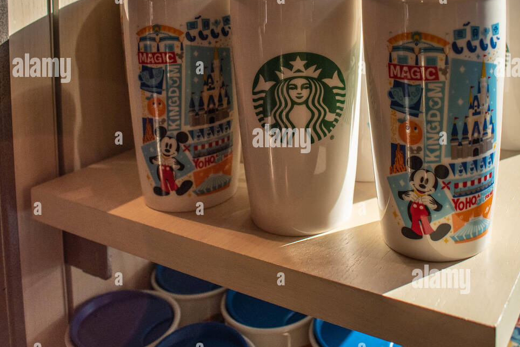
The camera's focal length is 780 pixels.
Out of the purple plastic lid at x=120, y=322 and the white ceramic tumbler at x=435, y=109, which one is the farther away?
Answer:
the purple plastic lid
